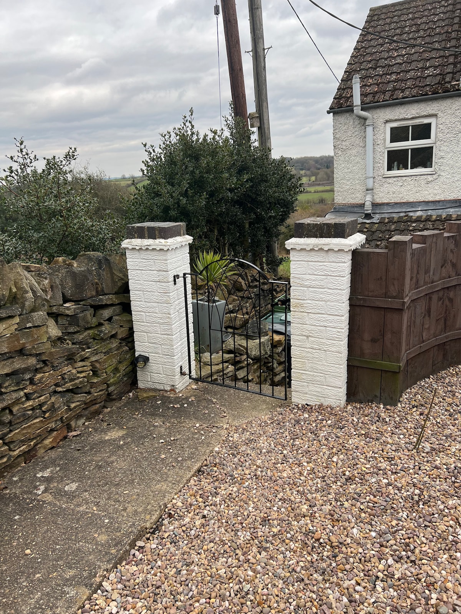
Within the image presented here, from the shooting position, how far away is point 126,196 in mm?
12414

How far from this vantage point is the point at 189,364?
14.2 feet

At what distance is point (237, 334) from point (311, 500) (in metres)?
1.97

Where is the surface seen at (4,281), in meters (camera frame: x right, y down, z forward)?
(-1.53, -0.17, 2.87)

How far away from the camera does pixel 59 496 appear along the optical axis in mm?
2730

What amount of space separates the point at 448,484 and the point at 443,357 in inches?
85.0

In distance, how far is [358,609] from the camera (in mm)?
1922

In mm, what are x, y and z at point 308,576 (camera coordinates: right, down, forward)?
(387, 1335, 2096)

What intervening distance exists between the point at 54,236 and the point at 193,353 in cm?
204

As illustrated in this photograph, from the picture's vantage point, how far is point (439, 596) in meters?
1.94

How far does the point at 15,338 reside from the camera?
293 cm

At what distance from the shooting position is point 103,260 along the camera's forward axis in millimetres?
3818

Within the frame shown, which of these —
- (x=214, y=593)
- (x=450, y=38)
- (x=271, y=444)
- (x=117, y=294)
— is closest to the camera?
(x=214, y=593)

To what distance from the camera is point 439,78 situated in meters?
8.41

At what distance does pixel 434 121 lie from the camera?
8.61m

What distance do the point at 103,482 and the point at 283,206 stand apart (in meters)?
7.68

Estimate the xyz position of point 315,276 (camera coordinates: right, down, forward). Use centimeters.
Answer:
(69, -25, 346)

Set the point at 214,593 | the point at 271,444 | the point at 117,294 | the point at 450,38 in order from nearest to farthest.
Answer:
1. the point at 214,593
2. the point at 271,444
3. the point at 117,294
4. the point at 450,38

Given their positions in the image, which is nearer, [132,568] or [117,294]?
[132,568]

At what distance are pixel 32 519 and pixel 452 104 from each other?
9591 mm

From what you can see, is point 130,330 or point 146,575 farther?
point 130,330

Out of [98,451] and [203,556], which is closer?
[203,556]

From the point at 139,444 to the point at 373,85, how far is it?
898cm
